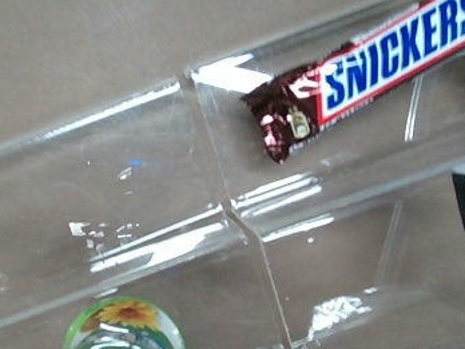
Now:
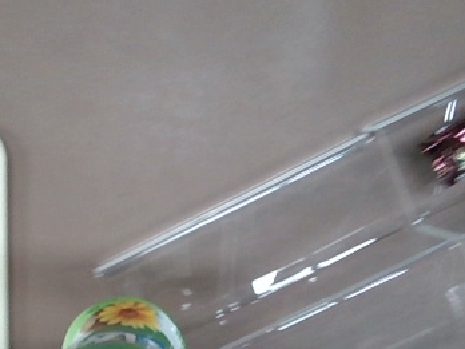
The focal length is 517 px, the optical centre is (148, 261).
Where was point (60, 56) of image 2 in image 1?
out of view
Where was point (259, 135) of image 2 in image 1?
[44, 67]
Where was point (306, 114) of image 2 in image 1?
[109, 44]
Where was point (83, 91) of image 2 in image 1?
out of view
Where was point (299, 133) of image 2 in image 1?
[99, 69]
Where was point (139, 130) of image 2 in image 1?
out of view
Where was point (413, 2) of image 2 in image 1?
out of view
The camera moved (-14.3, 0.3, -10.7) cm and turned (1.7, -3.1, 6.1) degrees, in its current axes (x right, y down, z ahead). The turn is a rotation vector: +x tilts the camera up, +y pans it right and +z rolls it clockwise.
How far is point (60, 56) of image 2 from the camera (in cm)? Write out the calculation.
In image 1: out of view, so can't triangulate
Estimated depth ≈ 40.8 cm
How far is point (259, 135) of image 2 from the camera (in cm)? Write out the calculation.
In image 1: (44, 67)
Lens distortion: small
With the camera's turn undone = (44, 67) rotated by (-1.7, 3.1, -6.1) degrees = (55, 97)
Parallax in x = 55 - 259 = -204 px
Pixels from centre = 55 - 148 = -93 px
Depth = (focal length × move right - pixels from centre × move ahead) / parallax = (517 × (-14.3) - (-93) × (-10.7)) / (-204) = (-7393.1 - 995.1) / (-204) = -8388.2 / (-204) = 41.1 cm
